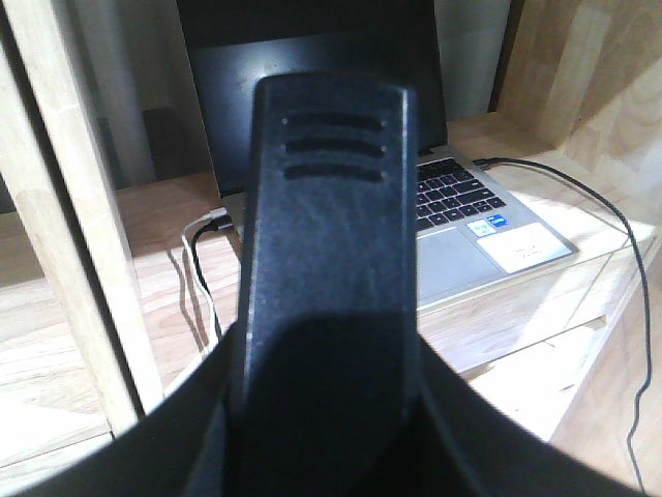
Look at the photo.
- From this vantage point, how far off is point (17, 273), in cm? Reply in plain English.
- About 49 centimeters from the camera.
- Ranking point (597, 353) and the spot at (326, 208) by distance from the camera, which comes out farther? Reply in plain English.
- The farther one is point (597, 353).
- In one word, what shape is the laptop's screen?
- Rectangular
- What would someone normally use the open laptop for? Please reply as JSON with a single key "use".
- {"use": "computing tasks such as typing, browsing the web and running programs"}
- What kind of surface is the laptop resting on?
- A light wooden shelf or desk
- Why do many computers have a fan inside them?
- The fan moves air over the hot parts to keep them from overheating.
